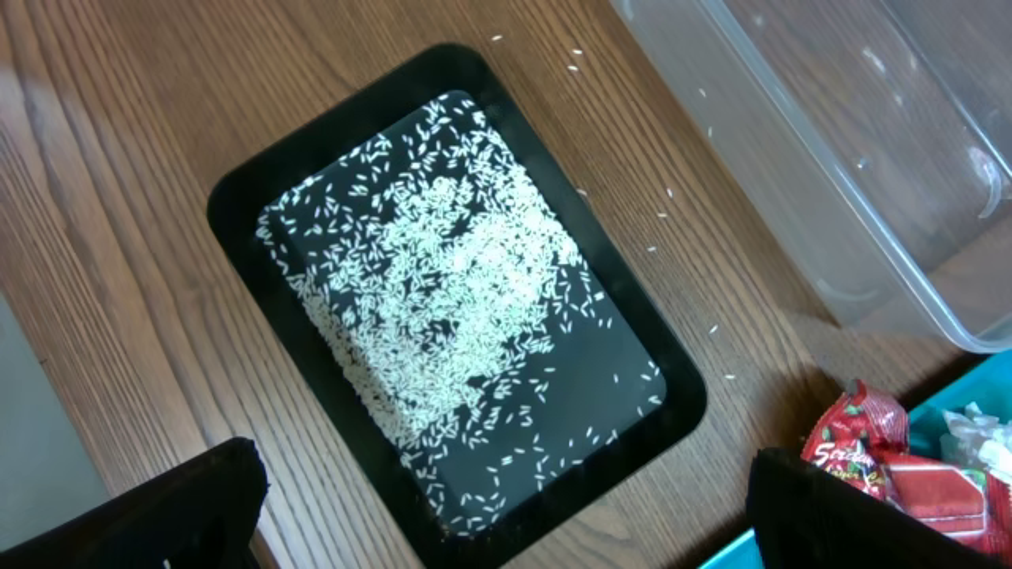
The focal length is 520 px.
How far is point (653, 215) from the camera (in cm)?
33.8
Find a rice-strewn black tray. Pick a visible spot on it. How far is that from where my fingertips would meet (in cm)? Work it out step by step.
Where the fingertips would meet: at (502, 467), depth ≈ 9.5 cm
Rice-strewn black tray: at (479, 497), depth ≈ 31.6 cm
Forward = object depth - fingertip depth = 31.6 - 9.5 = 22.1 cm
Right of the fingertips ≈ -1.6 cm
Down from the fingertips ≈ 9.7 cm
Distance = √(forward² + right² + down²) = √(22.1² + (-1.6)² + 9.7²) = 24.2 cm
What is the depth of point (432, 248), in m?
0.330
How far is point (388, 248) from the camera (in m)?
0.329
